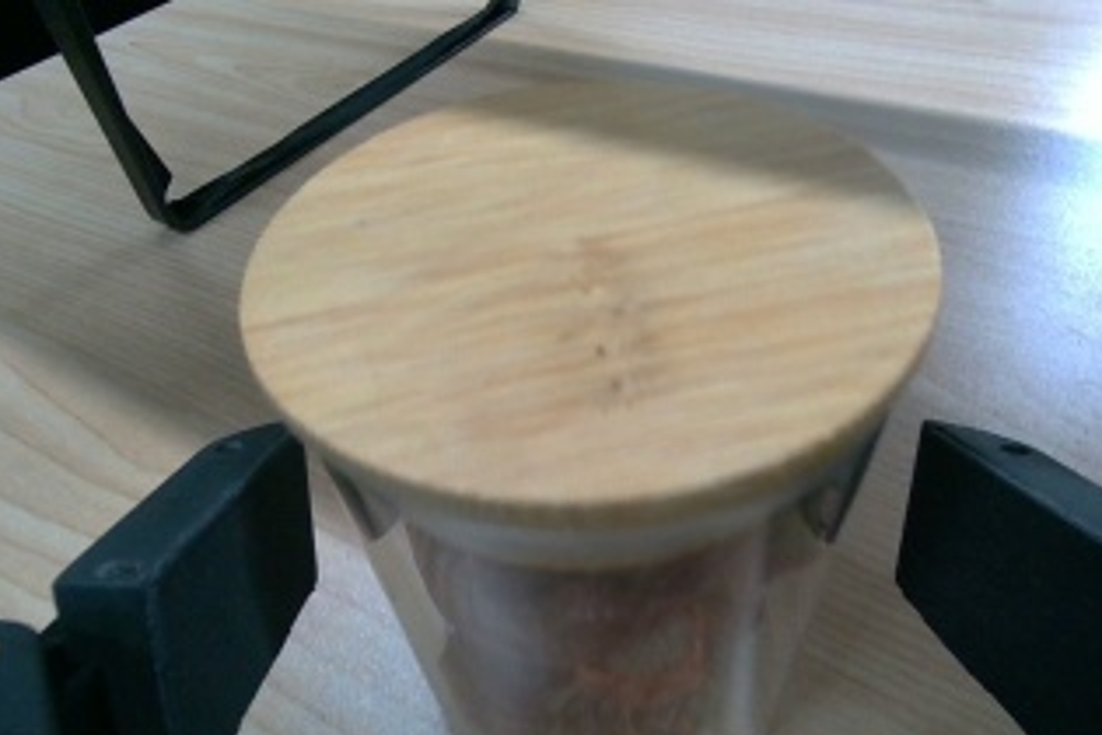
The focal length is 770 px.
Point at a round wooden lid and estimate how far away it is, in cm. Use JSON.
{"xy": [589, 292], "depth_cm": 7.0}
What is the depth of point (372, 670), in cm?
13.3
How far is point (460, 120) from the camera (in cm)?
9.7
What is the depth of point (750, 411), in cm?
6.0
